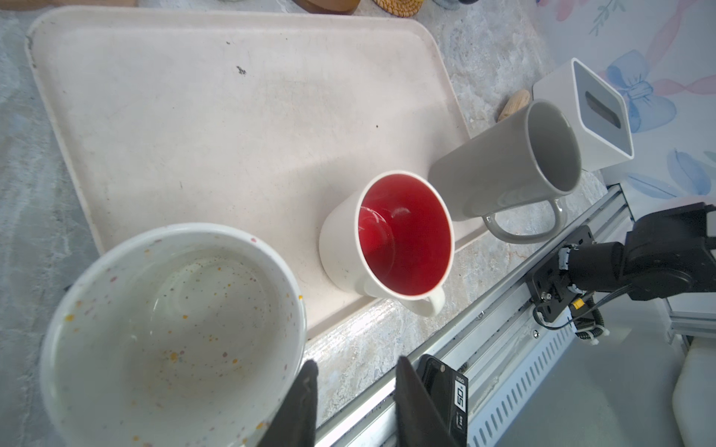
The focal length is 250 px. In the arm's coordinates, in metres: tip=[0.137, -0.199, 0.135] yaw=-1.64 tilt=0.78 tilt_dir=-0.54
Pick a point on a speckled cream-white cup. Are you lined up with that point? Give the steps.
Speckled cream-white cup: pixel (172, 348)
Going straight down, the gripper lands at: (286, 328)
Error right in the picture: about -0.076 m
Error up in the picture: about -0.007 m
Picture right, in the arm's axes = (cos(yaw), sin(yaw)) = (cos(-1.64), sin(-1.64)) = (-0.069, -0.998)
Picture up, in the arm's axes = (-sin(yaw), cos(yaw)) = (0.998, -0.069)
Move = error right * picture right + error up * picture up = -0.076 * (-0.069, -0.998) + (-0.007) * (0.998, -0.069) = (-0.002, 0.076) m
New position = tip + move = (0.137, -0.199) + (-0.002, 0.076) = (0.135, -0.123) m
Length of the move = sqrt((-0.002)^2 + 0.076^2) = 0.076 m
Lined up (within 0.02 m)? 0.076 >= 0.02, so no
